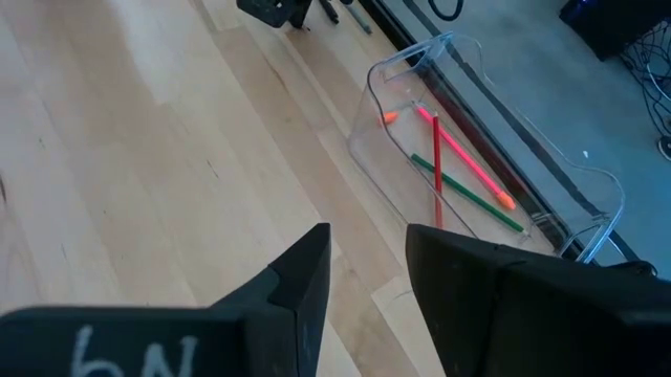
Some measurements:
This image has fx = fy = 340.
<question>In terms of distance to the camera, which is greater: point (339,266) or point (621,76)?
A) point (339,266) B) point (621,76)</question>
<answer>B</answer>
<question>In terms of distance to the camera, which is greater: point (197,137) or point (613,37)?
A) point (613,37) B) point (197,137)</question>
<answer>A</answer>
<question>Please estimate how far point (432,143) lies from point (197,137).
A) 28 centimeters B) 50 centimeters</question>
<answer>A</answer>
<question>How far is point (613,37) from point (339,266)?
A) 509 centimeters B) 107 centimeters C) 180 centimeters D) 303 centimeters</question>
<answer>D</answer>
